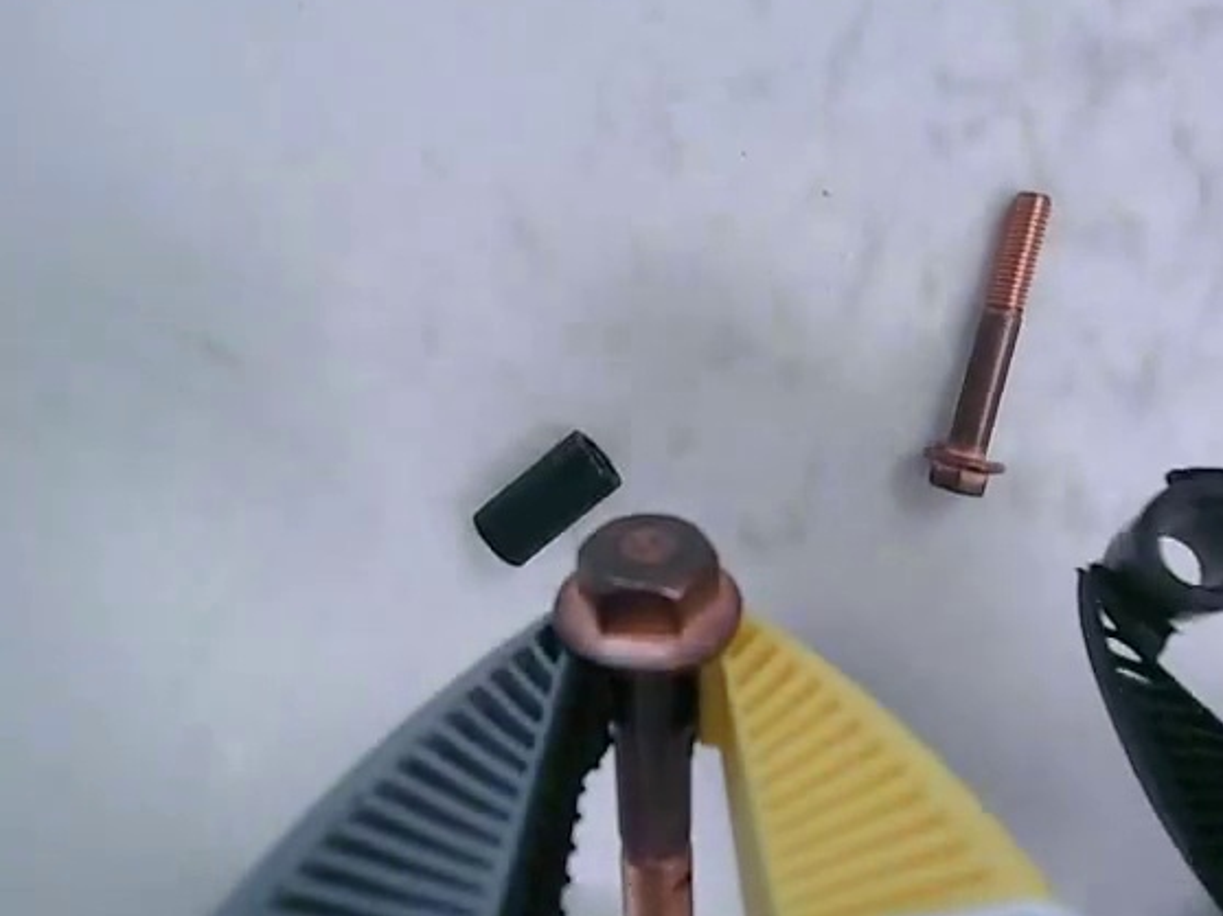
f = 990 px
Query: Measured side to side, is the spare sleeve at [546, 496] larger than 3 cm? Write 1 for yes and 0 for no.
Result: 0
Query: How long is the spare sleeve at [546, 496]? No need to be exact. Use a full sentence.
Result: The longest visible dimension of the spare sleeve at [546, 496] is 4 cm.
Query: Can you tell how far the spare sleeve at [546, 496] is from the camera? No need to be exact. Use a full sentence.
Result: The scene depth at the spare sleeve at [546, 496] is 24 cm.
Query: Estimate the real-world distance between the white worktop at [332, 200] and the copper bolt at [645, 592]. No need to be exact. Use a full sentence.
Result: In the real scene, the white worktop at [332, 200] and the copper bolt at [645, 592] are separated by 17 cm, point to point.
